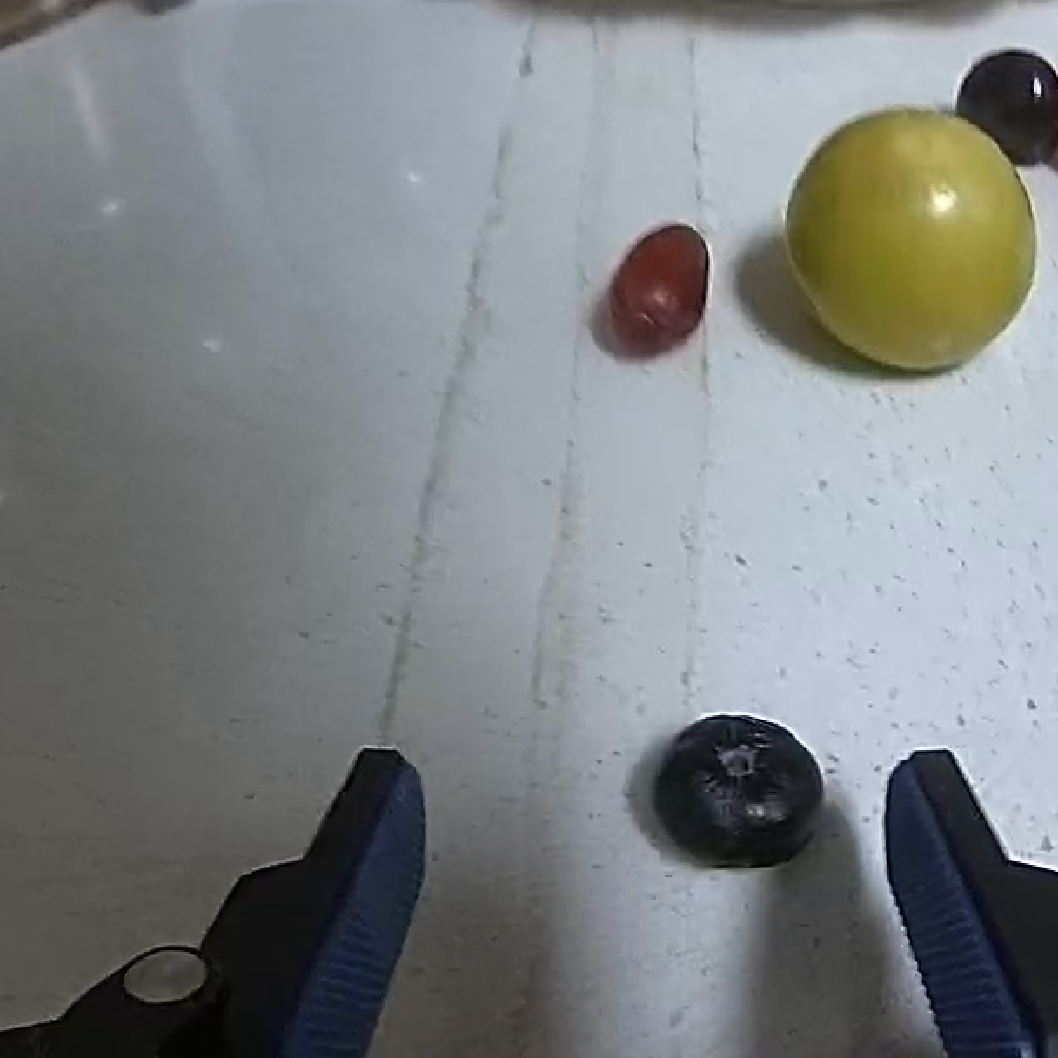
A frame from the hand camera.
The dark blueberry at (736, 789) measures 0.8 in across.
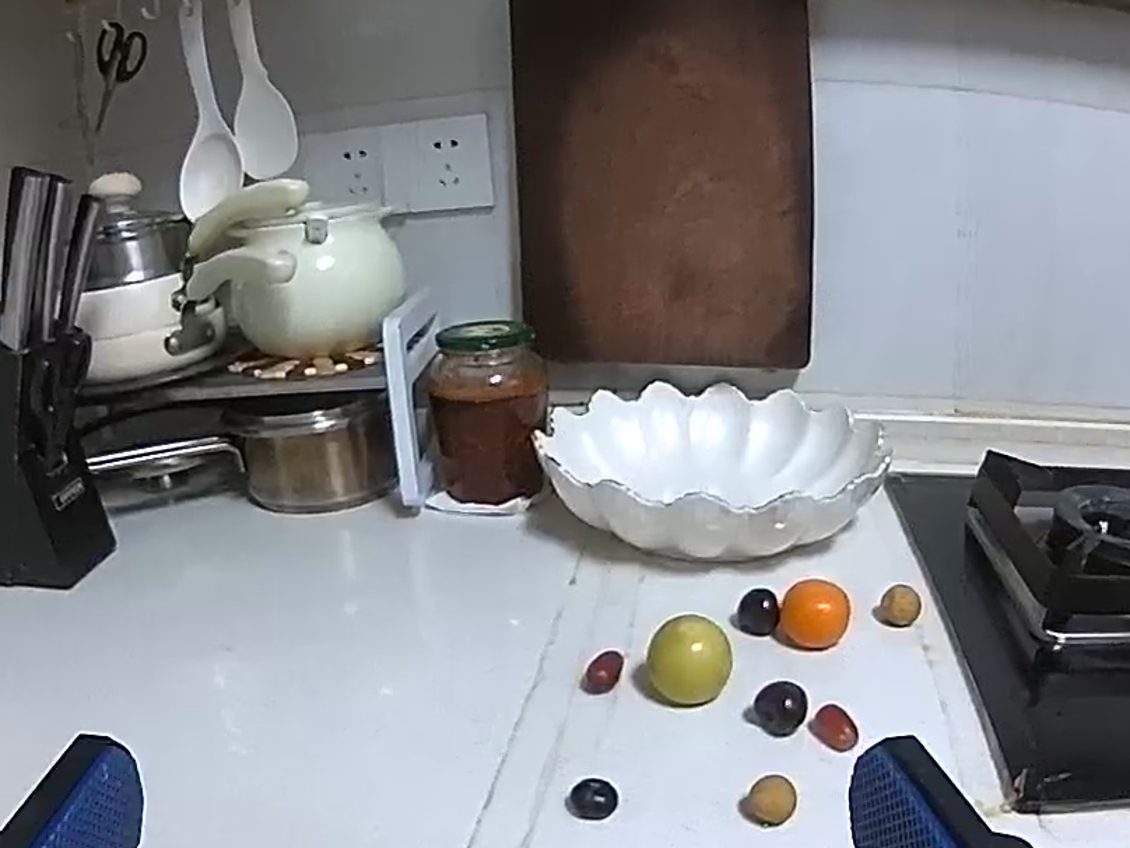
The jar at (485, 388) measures 3.8 in across.
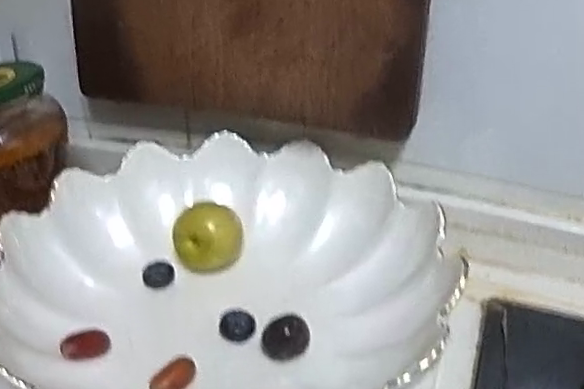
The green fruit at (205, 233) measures 1.8 in across.
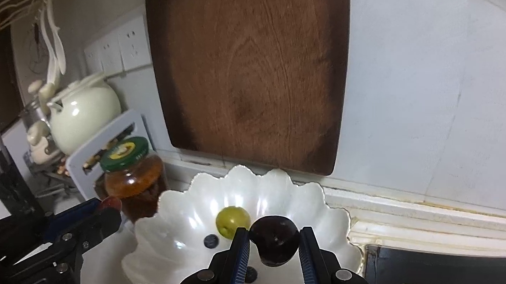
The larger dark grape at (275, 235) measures 0.9 in across.
